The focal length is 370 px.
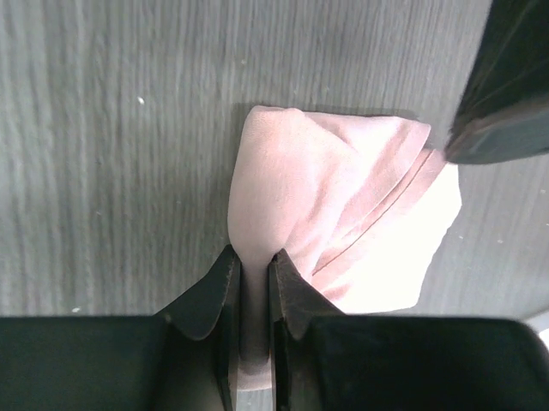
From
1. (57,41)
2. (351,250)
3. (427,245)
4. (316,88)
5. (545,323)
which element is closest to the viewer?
(57,41)

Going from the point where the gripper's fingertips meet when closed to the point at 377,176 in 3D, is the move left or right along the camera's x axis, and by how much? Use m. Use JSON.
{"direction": "right", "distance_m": 0.056}

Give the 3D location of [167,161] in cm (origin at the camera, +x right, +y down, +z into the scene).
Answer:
(-3.8, -1.6, 12.9)

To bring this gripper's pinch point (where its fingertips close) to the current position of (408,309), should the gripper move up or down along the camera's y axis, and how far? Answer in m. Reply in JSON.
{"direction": "down", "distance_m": 0.046}

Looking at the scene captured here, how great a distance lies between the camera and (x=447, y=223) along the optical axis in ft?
0.71

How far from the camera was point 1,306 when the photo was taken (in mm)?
114

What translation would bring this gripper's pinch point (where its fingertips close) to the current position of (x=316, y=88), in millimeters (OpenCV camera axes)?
(26, -68, 3)

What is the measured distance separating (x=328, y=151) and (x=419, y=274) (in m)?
0.11

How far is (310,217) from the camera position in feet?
0.48

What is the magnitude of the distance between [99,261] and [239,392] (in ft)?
0.33

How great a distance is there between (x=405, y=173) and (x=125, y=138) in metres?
0.13

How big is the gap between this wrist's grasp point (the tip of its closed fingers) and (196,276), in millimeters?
25

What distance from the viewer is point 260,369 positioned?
0.12 meters

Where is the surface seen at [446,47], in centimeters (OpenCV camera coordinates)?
(8.4, -7.8, 18.5)

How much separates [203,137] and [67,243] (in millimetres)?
59

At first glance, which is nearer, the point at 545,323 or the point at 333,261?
the point at 333,261

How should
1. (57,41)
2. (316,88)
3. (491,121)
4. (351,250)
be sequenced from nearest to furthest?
(491,121) → (57,41) → (316,88) → (351,250)

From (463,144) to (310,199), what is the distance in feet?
0.21

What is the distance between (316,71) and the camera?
150 millimetres

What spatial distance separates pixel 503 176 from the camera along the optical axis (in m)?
0.25

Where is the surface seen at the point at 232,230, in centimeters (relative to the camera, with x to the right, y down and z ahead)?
(-1.6, 0.9, 13.6)

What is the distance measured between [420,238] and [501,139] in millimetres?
128

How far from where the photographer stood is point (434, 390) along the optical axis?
0.101 ft

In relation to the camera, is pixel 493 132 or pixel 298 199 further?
pixel 298 199

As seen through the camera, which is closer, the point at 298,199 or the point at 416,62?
the point at 298,199

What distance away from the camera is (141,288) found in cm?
13.8

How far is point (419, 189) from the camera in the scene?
0.627 ft
